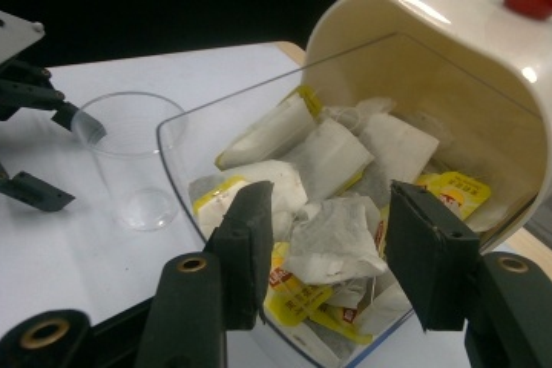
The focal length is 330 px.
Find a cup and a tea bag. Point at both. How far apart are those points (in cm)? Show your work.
Cup: pixel (117, 121), depth ≈ 24.4 cm
Tea bag: pixel (330, 157), depth ≈ 17.5 cm
Gap in the image plane ≈ 15.3 cm
Depth gap = 24.4 - 17.5 = 6.9 cm
Distance = √(gap in the image plane² + depth gap²) = √(15.3² + 6.9²) = 16.8 cm
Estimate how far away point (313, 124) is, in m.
0.183
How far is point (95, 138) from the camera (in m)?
0.230
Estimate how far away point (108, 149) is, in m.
0.247
